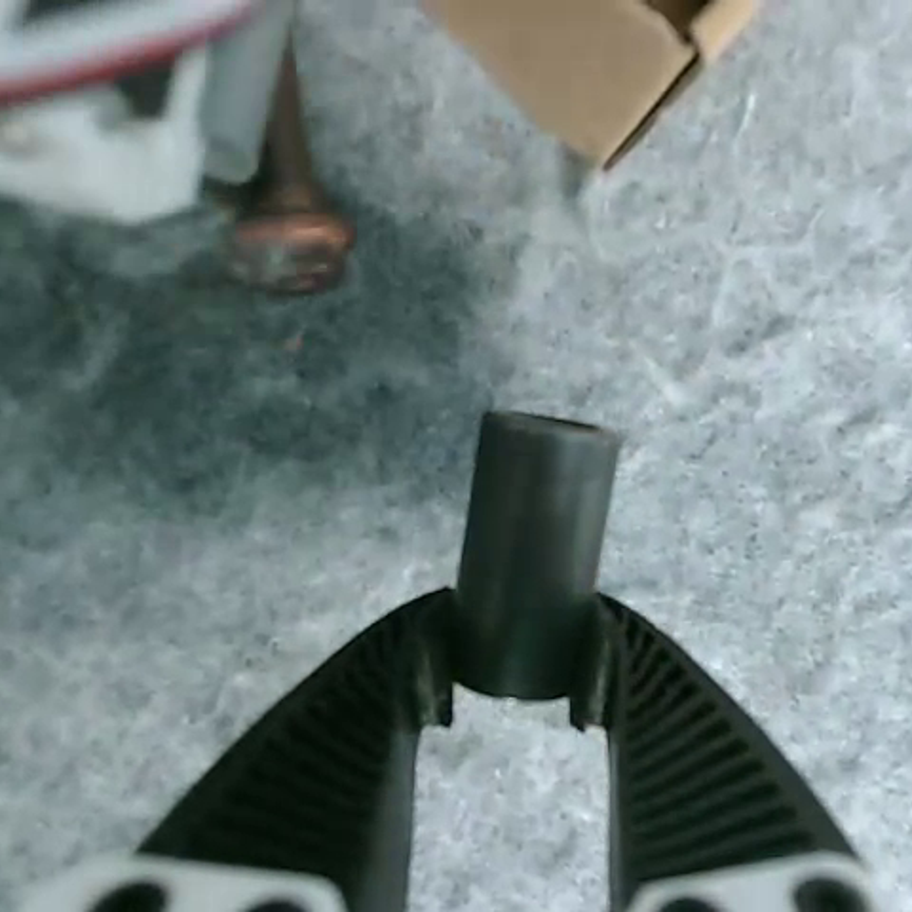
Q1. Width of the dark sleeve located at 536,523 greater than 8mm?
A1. yes

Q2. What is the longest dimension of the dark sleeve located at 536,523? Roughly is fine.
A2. Estimated 4cm.

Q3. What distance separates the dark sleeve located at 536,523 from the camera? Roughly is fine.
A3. I'd estimate 11cm.

